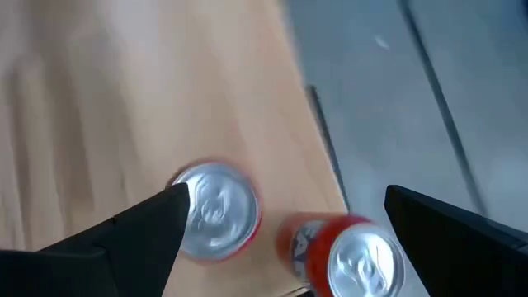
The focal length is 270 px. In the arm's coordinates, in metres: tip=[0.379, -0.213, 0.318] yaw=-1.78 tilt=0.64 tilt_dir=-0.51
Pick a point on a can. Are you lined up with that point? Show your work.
Can: at (340, 252)
Going straight down, the gripper lands at: (243, 207)
Gap right in the picture ≈ 0.046 m
Gap up in the picture ≈ -0.031 m
Picture right, in the arm's axes = (cos(yaw), sin(yaw)) = (cos(-1.78), sin(-1.78)) = (-0.208, -0.978)
Picture up, in the arm's axes = (-sin(yaw), cos(yaw)) = (0.978, -0.208)
Move = gap right × picture right + gap up × picture up = 0.046 × (-0.208, -0.978) + (-0.031) × (0.978, -0.208) = (-0.040, -0.039) m
New position = tip + move = (0.379, -0.213) + (-0.040, -0.039) = (0.339, -0.252) m
Length of the move = √((-0.040)² + (-0.039)²) = 0.056 m
Lined up (within 0.02 m)? 0.056 ≥ 0.02, so no
